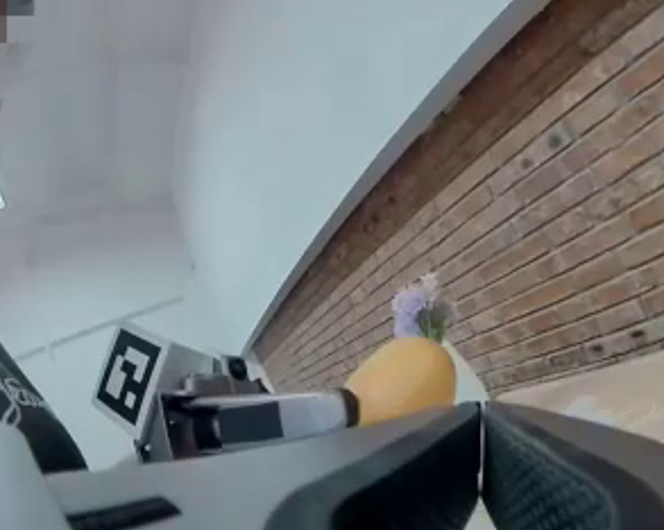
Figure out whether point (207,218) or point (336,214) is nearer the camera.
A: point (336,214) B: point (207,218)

A

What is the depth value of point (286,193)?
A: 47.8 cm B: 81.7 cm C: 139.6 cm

C

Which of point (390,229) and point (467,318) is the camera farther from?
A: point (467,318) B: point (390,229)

B

